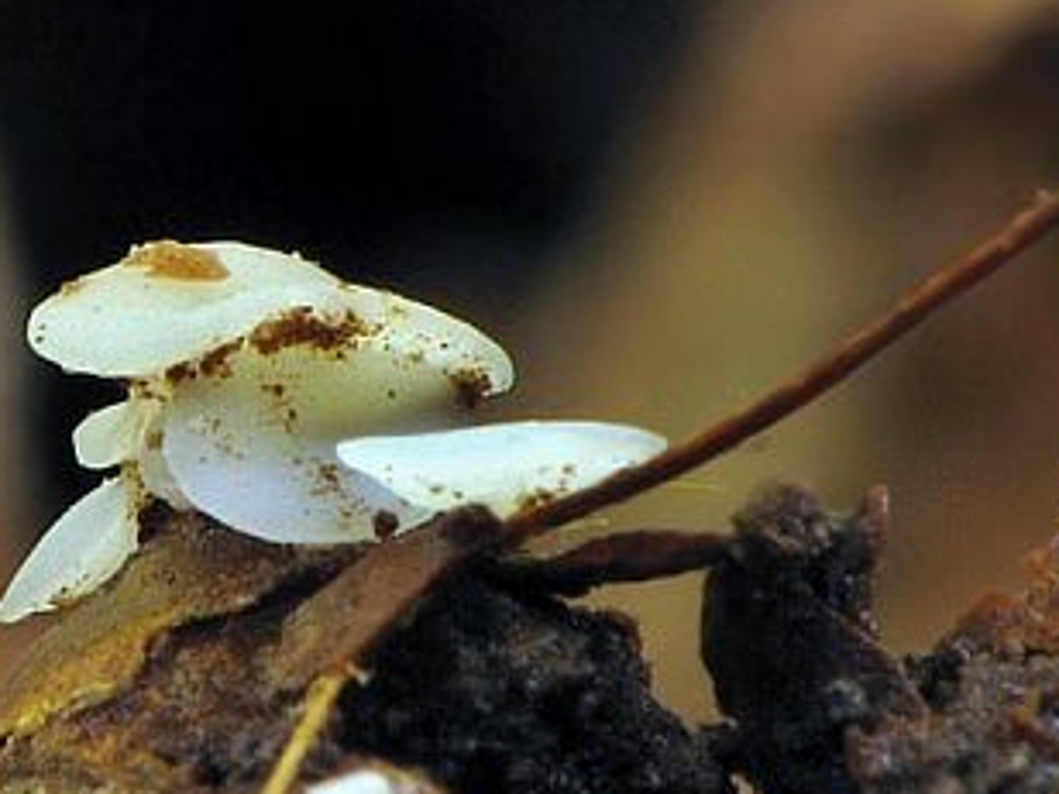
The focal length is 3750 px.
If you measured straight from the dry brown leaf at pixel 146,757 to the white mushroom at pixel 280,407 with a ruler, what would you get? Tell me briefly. The distance is about 0.013 metres.
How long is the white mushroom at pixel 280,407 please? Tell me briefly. Roughly 0.018 metres at its longest.
